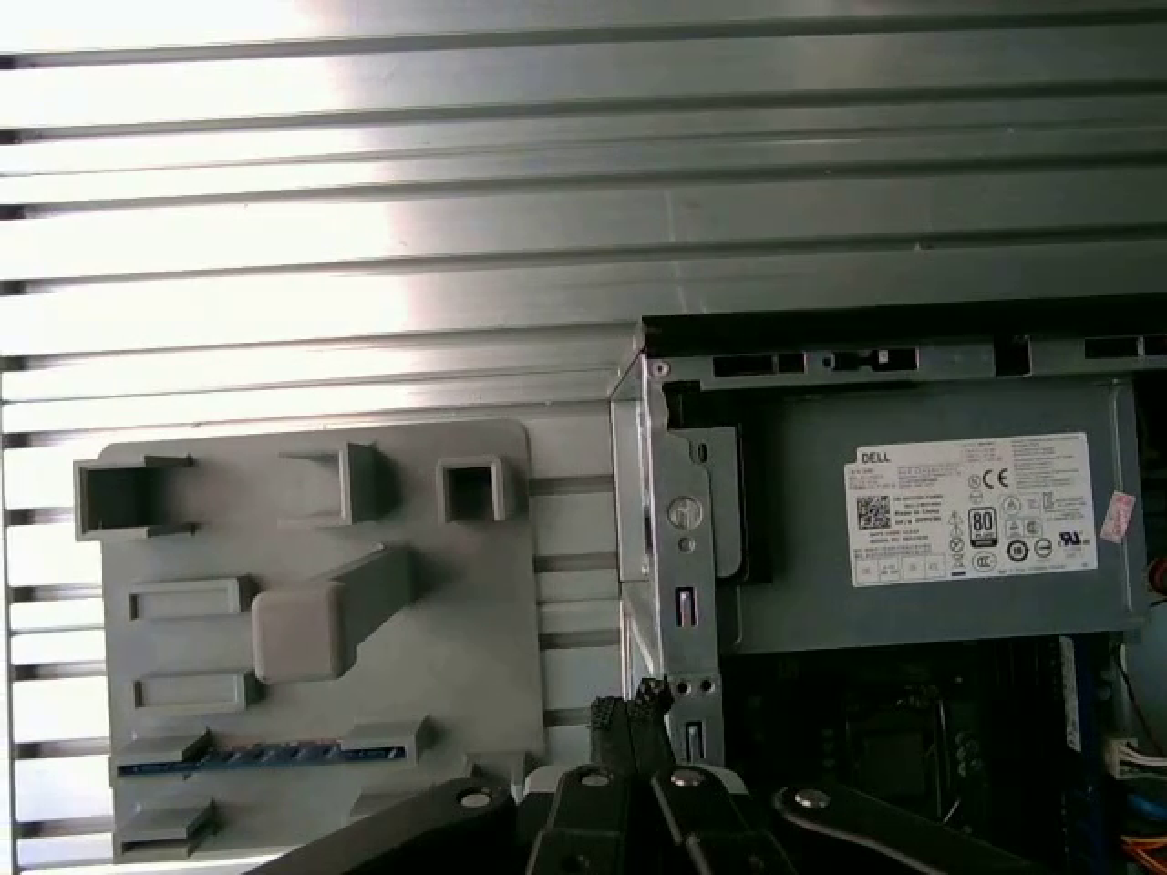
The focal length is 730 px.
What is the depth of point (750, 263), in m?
0.38
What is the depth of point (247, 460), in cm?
36.8
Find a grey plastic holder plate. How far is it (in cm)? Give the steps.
Location: (451, 660)
Endpoints: (108, 651), (537, 626)
Size in pixels = √((537 - 108)² + (651 - 626)²) = 430 px
Real size ≈ 21.8 cm
Distance from the camera = focal length × real size / size in pixels = 730 × 21.8 / 430 = 37.0 cm
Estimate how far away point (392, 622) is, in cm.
36.6
